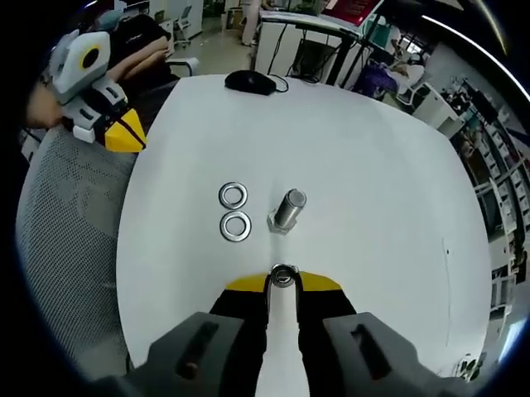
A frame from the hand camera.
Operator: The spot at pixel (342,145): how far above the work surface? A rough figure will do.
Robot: ~0 centimeters
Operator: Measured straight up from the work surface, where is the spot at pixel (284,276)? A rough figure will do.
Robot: ~6 centimeters
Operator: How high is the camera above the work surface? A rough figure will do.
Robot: ~19 centimeters
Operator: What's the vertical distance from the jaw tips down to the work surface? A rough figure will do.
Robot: ~6 centimeters
